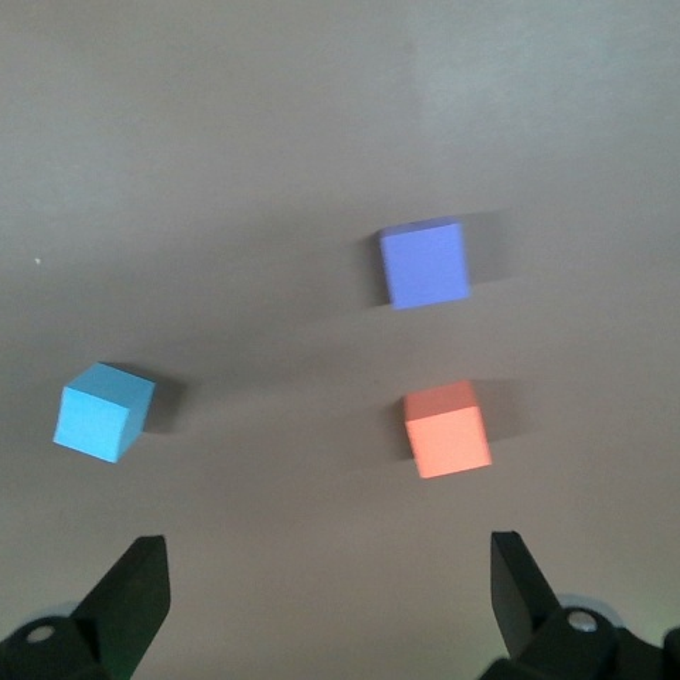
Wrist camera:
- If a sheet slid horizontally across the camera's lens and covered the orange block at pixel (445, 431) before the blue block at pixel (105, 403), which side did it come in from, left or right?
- Right
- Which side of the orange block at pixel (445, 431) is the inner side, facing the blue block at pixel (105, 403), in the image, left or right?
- Left
